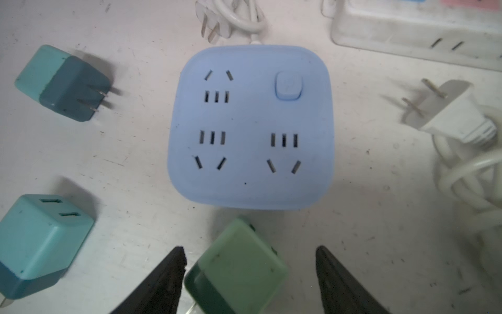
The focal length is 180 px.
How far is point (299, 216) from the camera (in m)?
0.120
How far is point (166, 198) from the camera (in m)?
0.130
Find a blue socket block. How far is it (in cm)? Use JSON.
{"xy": [60, 81], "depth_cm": 12.7}
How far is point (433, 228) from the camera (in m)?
0.113
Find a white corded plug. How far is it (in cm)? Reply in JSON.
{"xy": [443, 108], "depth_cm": 10.3}
